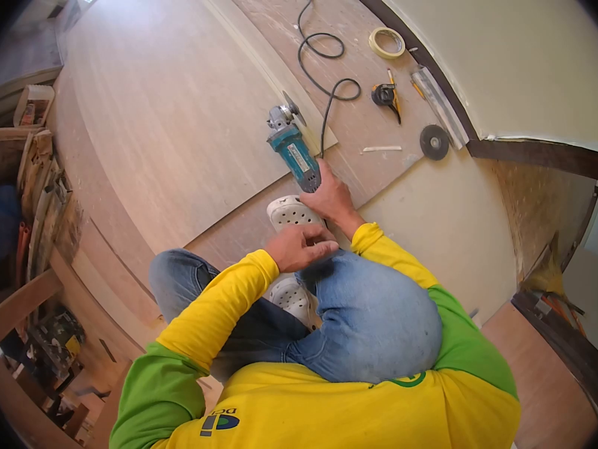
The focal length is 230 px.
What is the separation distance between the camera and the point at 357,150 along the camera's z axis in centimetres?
55.1

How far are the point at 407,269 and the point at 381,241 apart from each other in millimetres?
78

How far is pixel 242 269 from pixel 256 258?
2.8 centimetres

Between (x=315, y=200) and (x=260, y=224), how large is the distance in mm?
184

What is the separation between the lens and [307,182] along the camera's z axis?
1.606ft

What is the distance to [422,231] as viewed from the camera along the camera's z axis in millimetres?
646

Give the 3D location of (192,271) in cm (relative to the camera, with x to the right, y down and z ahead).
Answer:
(-20.0, 8.8, 39.7)

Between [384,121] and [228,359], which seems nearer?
[228,359]

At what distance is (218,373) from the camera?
390 millimetres

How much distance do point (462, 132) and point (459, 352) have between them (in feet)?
2.021

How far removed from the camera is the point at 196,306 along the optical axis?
0.322m

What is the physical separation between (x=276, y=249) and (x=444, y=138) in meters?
0.563

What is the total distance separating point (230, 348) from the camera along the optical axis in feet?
1.274

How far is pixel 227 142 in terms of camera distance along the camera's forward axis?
0.523 meters

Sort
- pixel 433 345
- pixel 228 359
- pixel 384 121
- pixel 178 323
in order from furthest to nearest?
1. pixel 384 121
2. pixel 228 359
3. pixel 178 323
4. pixel 433 345

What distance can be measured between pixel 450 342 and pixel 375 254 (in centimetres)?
23.0

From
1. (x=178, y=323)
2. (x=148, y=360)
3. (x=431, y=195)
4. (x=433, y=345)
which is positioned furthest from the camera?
(x=431, y=195)

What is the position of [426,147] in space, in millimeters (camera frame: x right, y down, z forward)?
(348, -212, 539)

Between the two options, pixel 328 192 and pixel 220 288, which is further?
pixel 328 192

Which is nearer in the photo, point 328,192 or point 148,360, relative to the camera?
point 148,360

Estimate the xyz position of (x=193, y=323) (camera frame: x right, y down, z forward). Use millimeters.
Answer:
(-160, 147, 300)

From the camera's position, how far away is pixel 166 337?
0.275 m

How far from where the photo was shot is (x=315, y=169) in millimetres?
482
